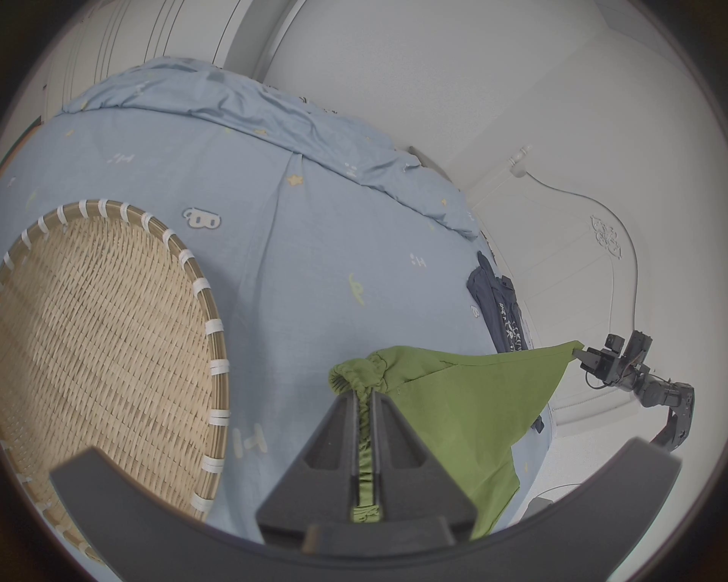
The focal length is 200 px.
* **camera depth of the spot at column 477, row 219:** 111 cm
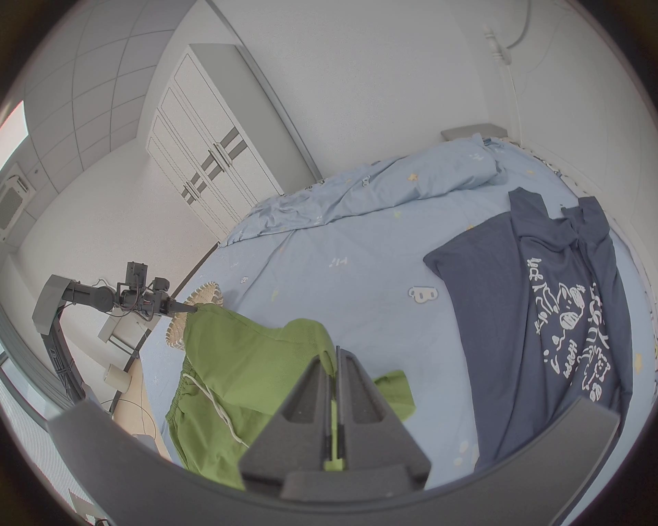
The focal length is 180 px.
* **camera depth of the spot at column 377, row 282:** 36 cm
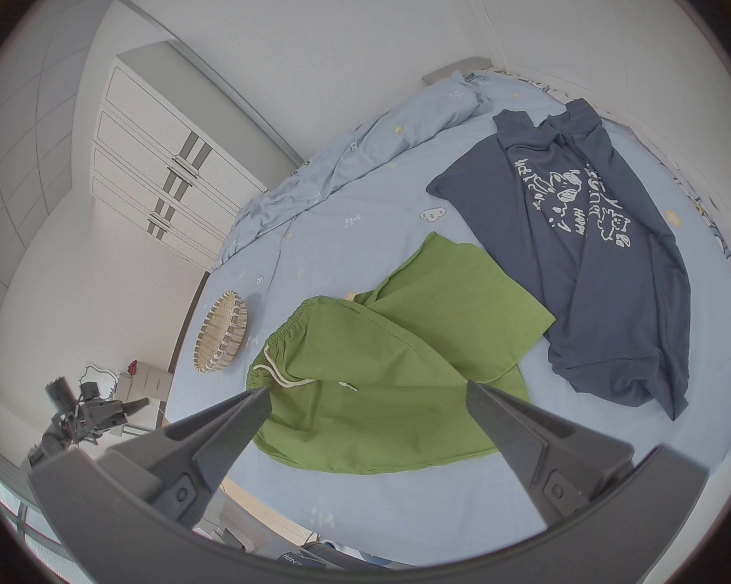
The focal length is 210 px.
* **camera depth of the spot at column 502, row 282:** 26 cm
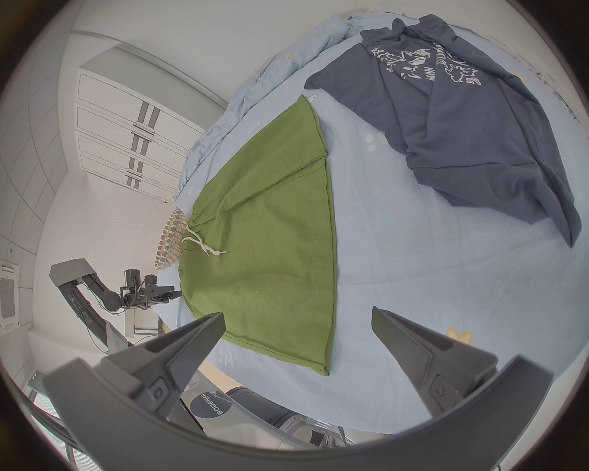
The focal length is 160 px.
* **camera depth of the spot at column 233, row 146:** 52 cm
